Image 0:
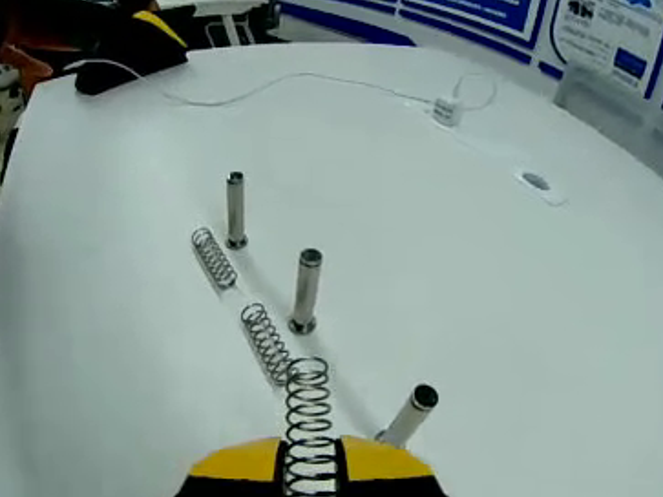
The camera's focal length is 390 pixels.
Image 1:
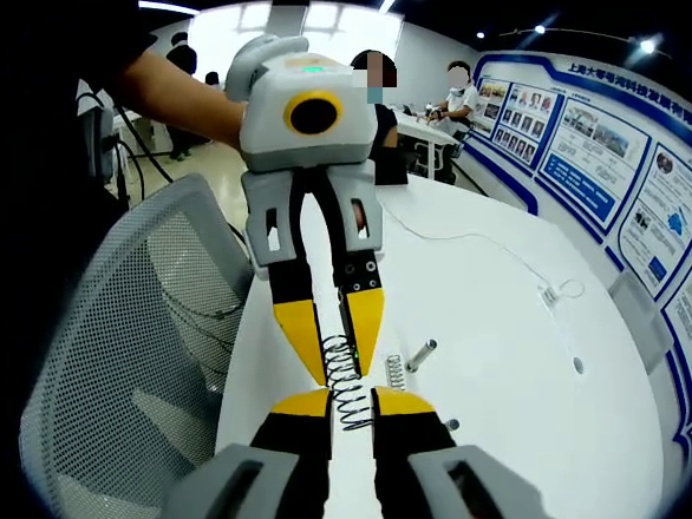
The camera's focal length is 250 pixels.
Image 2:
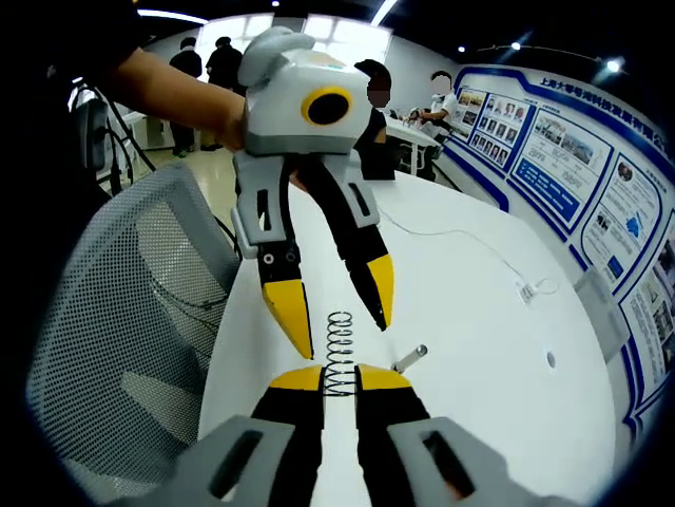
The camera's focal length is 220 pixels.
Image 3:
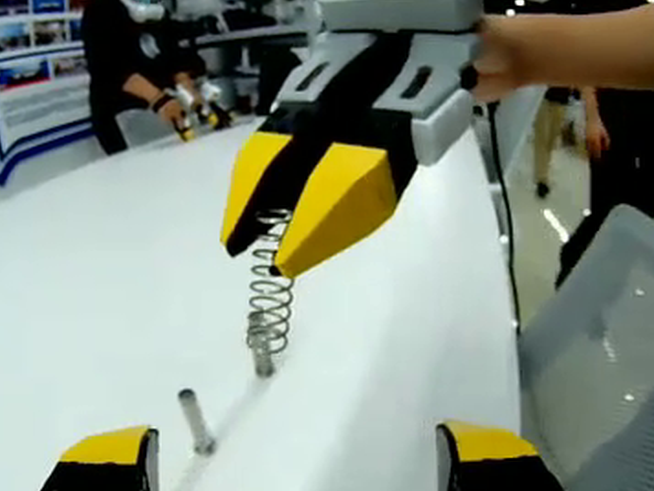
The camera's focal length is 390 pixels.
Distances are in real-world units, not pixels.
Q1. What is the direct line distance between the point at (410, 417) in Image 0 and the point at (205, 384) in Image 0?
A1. ~0.111 meters

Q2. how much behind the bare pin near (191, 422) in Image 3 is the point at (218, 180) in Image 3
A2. ~0.598 meters

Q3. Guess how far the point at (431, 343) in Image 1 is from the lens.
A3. ~0.239 meters

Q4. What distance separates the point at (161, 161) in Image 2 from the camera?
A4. ~2.205 meters

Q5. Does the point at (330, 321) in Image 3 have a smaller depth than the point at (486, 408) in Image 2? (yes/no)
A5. no

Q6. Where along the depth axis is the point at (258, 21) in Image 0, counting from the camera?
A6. ~2.310 meters

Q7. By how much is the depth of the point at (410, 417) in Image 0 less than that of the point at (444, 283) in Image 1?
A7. 0.254 meters

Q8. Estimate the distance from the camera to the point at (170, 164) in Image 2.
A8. ~0.175 meters

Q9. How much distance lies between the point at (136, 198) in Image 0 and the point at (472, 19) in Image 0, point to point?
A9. ~2.574 meters

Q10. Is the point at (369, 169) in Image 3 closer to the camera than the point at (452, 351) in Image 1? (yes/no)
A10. yes

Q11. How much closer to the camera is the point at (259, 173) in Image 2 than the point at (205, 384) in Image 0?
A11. 0.071 meters

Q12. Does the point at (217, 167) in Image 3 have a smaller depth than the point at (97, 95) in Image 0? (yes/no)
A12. no

